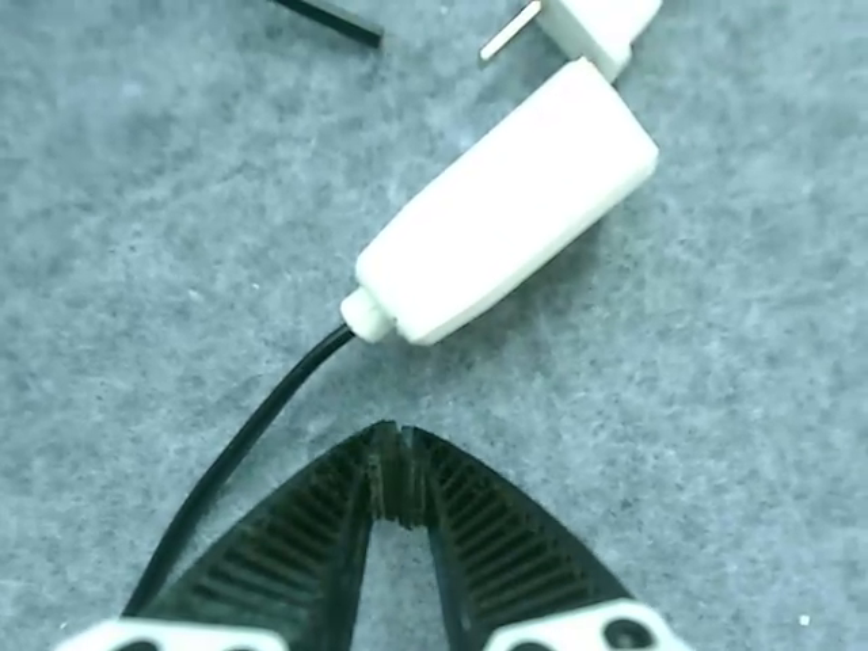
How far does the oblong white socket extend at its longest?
about 5.7 cm
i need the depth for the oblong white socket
about 9.6 cm
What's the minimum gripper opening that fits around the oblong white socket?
about 2.1 cm
